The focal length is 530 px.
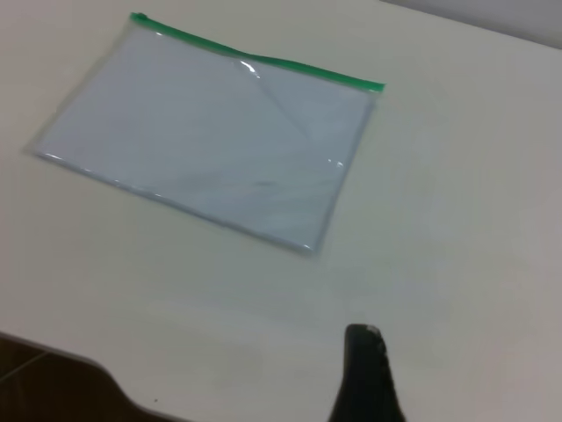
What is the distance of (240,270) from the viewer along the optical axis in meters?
0.504

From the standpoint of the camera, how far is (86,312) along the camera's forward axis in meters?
0.469

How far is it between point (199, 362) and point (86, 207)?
19.2 centimetres

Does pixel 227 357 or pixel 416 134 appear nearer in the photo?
pixel 227 357

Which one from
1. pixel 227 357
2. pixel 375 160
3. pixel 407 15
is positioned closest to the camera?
pixel 227 357

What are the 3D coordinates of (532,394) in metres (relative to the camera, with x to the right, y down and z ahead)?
(0.222, 0.155, 0.466)

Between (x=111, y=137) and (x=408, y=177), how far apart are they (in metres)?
0.320

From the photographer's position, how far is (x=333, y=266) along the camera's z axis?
514 mm

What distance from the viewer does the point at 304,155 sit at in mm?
582

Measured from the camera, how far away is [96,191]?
53.5cm

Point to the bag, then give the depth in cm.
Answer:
(212, 141), 58.0 cm

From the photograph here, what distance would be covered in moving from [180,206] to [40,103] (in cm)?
20.2

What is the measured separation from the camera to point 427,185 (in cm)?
57.5

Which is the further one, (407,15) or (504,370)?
(407,15)

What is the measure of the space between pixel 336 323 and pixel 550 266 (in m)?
0.227

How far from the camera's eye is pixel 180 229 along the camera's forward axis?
521 mm

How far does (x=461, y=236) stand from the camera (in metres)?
0.545

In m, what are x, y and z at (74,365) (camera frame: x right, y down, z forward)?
(-0.170, 0.126, 0.455)
